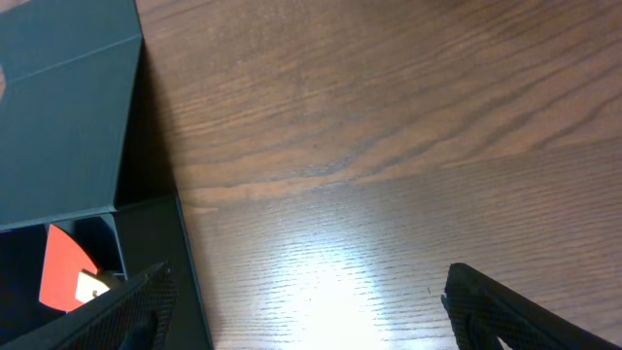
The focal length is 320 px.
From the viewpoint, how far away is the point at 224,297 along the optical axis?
33.2 centimetres

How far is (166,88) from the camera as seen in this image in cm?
31.9

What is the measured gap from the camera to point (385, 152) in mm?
272

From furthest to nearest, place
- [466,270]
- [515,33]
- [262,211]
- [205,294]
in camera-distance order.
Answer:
[205,294]
[262,211]
[515,33]
[466,270]

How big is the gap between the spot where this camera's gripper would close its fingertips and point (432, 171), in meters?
0.203

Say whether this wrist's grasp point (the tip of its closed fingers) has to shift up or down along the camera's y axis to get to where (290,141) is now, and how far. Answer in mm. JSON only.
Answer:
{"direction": "up", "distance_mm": 65}

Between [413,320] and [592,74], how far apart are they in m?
0.240

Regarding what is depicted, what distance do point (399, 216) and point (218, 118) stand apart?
195 millimetres

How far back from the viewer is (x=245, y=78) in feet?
0.973

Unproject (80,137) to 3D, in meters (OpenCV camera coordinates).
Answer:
(-0.218, -0.034, 0.298)

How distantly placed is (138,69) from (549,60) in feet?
1.209

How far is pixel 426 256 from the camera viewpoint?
0.275m

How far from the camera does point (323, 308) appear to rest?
0.305m

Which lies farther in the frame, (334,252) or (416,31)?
(334,252)

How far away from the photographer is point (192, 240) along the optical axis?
0.334 metres

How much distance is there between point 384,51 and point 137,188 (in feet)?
0.946

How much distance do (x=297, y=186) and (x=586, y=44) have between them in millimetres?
246

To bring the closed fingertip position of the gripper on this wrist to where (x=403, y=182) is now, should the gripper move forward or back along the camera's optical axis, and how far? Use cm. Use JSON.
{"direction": "forward", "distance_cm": 17.7}

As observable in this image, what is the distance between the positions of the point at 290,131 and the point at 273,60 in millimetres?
66

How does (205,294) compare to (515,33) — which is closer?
(515,33)

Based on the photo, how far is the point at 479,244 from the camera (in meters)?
0.262

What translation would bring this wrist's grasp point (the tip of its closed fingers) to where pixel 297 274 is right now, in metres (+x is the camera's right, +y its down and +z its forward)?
(-0.010, 0.064, 0.213)

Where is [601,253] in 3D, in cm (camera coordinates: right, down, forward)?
(22.5, 6.1, 24.1)

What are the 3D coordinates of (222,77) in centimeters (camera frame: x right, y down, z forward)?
(-8.3, -9.3, 30.2)

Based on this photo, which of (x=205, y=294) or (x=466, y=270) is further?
(x=205, y=294)

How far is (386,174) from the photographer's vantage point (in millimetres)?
275

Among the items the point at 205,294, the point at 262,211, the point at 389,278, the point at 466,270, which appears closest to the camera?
the point at 466,270
